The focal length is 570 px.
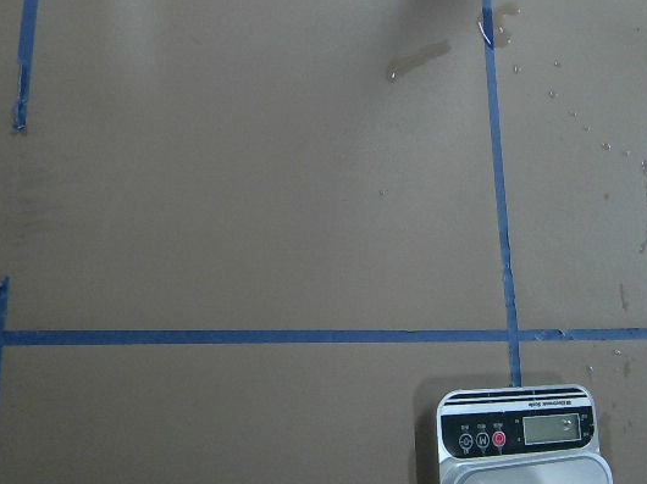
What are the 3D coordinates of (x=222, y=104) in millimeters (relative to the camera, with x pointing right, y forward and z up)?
(-81, 458, 111)

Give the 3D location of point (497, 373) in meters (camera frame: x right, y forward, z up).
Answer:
(0.148, 0.483, -0.112)

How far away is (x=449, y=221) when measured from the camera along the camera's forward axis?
497 millimetres

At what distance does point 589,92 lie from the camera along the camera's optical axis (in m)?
0.567

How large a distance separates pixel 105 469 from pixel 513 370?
0.329 meters

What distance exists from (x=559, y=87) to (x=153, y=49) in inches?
15.13

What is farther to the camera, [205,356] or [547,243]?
[547,243]

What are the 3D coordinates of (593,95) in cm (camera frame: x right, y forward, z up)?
(27.3, 56.8, 14.8)

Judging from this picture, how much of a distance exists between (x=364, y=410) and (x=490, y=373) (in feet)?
0.383

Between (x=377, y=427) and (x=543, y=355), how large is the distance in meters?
0.167

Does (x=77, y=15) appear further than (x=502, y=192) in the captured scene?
No

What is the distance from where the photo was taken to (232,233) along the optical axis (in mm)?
442

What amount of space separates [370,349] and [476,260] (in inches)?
4.98

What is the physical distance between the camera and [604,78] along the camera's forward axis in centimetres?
57.6

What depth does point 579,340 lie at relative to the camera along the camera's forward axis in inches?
20.13

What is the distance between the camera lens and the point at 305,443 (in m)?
0.428

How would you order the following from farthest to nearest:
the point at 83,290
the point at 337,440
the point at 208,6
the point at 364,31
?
the point at 364,31, the point at 208,6, the point at 337,440, the point at 83,290

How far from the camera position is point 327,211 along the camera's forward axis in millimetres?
467

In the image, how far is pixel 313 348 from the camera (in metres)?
0.443

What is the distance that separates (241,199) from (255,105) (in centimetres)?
8.1

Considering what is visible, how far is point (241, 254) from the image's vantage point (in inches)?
17.35

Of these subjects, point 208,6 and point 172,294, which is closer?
point 172,294

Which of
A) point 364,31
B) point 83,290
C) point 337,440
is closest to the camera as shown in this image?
point 83,290
